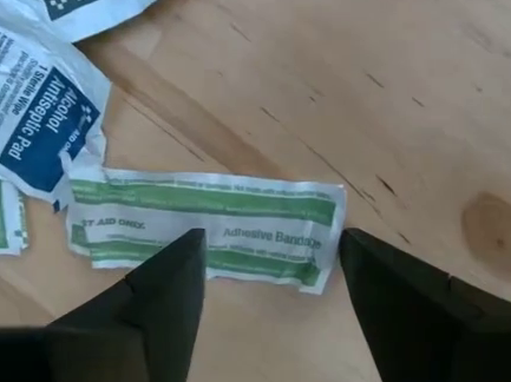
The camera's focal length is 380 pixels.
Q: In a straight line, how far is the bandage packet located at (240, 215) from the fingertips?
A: 14 mm
